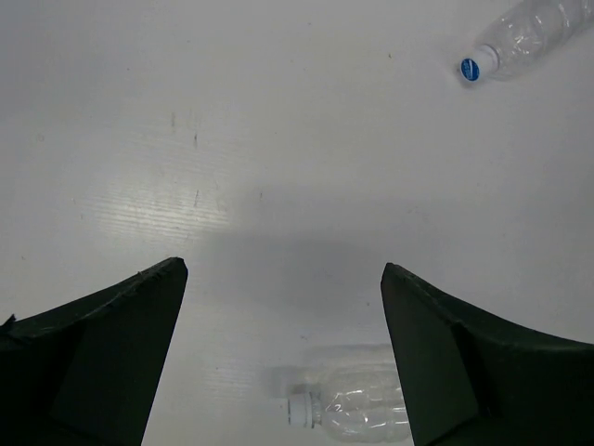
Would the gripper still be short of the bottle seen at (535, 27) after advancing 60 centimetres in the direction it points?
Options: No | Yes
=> No
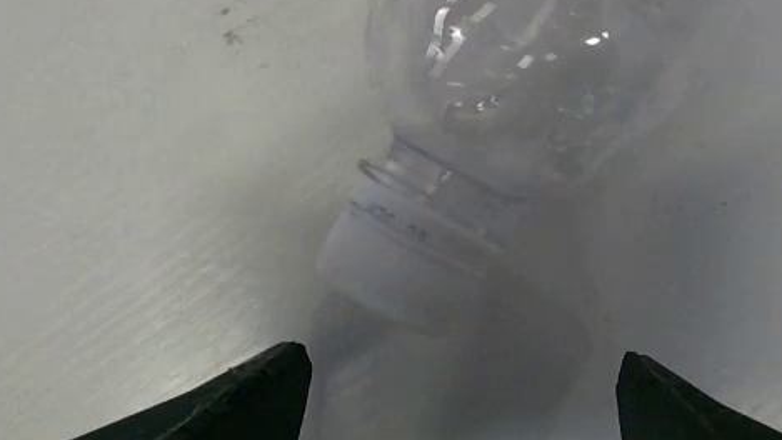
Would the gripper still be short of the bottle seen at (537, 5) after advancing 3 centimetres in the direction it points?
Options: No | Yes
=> Yes
